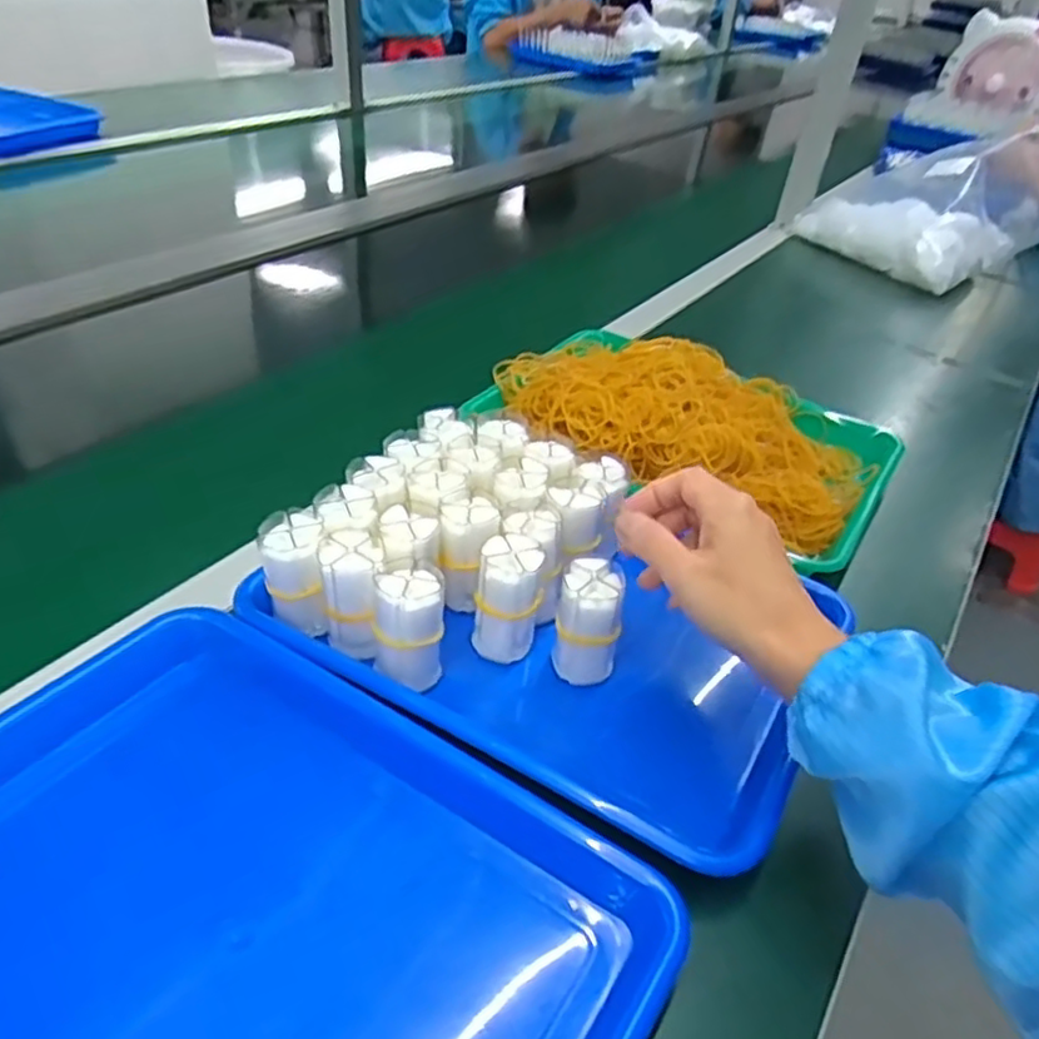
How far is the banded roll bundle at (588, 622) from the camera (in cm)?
44.8
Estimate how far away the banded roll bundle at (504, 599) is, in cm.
45.9
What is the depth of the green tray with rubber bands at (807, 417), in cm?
65.2
